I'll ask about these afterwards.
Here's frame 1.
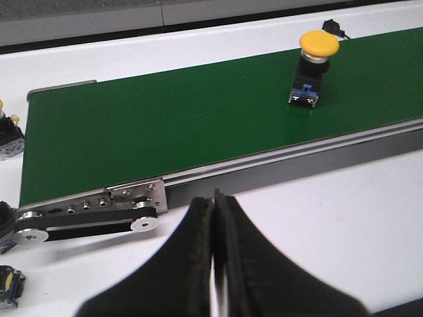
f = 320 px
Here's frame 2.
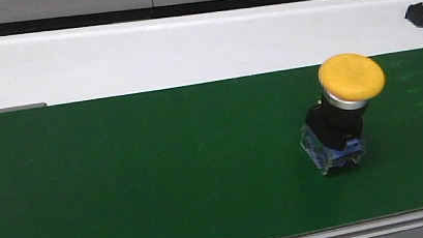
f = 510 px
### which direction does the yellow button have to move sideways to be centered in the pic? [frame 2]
Left.

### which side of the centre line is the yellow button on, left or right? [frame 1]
Right.

